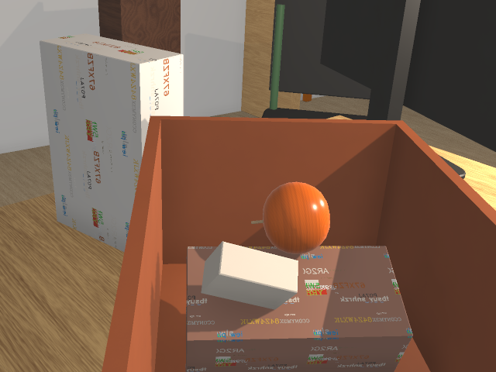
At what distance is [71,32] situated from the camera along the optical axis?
2.743 m

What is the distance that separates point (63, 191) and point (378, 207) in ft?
1.205

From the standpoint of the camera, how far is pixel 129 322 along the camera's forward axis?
0.287 m

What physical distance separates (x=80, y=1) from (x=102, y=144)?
7.660ft

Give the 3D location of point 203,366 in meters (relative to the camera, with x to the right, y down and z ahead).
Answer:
(-0.035, 0.144, 0.460)

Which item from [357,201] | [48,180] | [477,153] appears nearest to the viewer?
[357,201]

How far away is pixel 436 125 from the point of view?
3.476 m

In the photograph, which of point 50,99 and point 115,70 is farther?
point 50,99

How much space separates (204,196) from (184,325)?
137 mm

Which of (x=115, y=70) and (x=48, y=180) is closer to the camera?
(x=115, y=70)

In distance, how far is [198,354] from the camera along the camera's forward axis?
0.446 meters

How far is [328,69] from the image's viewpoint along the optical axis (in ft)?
6.550

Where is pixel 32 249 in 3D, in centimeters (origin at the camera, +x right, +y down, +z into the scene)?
(-24.3, 7.2, 65.7)

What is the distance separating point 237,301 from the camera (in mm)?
446

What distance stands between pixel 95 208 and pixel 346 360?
34.1cm

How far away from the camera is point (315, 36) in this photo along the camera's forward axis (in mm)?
1958

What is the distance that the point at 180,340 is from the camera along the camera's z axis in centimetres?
52.6
